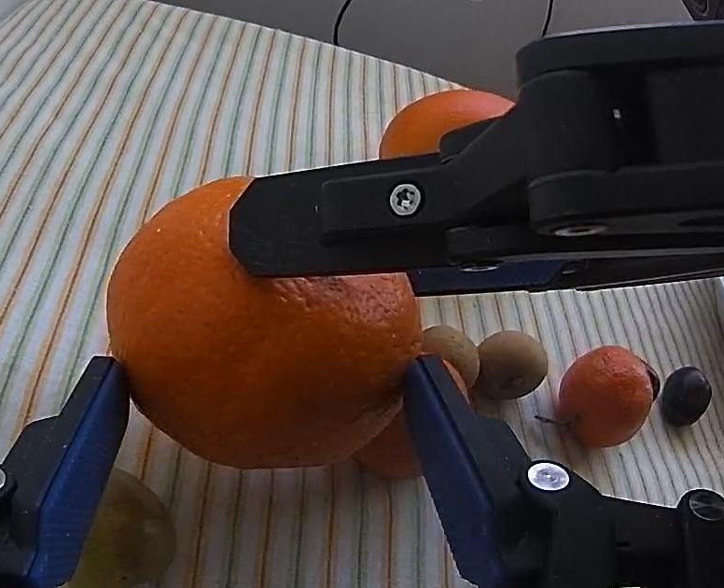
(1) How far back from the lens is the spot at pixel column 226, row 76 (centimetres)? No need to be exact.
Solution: I'd say 27 cm.
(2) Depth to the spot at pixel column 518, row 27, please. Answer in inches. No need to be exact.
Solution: Roughly 19 in from the viewpoint.
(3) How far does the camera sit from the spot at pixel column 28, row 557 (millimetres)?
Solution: Estimated at 61 mm.
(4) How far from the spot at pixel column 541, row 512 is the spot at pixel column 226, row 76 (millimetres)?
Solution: Roughly 261 mm in a straight line.
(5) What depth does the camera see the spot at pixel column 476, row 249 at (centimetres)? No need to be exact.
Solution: It's about 7 cm away.
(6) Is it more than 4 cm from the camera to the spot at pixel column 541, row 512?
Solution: Yes.
